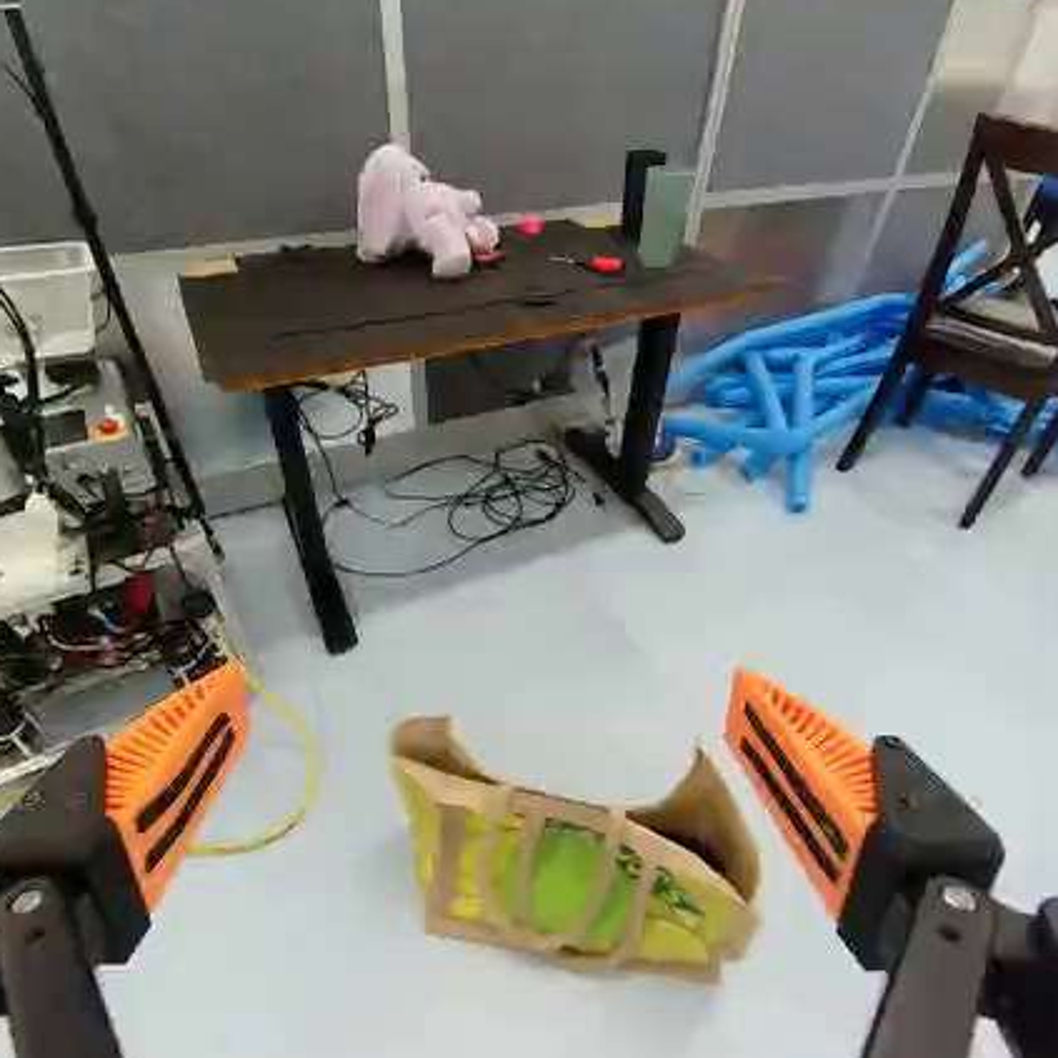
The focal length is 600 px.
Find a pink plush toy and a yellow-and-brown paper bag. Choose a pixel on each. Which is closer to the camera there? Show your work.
Pink plush toy: at (413, 213), depth: about 104.2 cm
Yellow-and-brown paper bag: at (521, 884), depth: about 78.9 cm
Depths: 78.9 < 104.2
Answer: yellow-and-brown paper bag
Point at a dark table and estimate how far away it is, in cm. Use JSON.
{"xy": [278, 323], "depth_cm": 92.2}
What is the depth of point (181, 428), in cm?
141.8
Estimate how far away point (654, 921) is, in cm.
77.8
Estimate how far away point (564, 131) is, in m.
1.270
